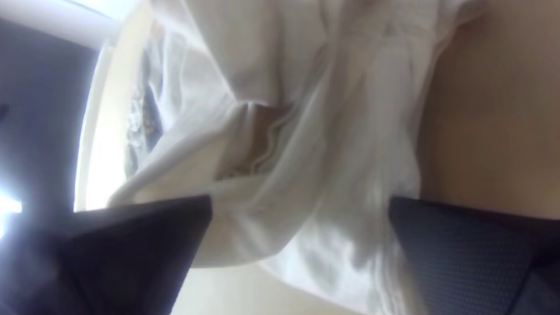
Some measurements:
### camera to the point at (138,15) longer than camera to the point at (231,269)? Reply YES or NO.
YES

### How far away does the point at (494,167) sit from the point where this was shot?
11.6 centimetres

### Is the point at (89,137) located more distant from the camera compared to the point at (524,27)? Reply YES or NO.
YES

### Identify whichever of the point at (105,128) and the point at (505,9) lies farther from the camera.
The point at (105,128)

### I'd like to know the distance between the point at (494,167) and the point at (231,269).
21.0 centimetres

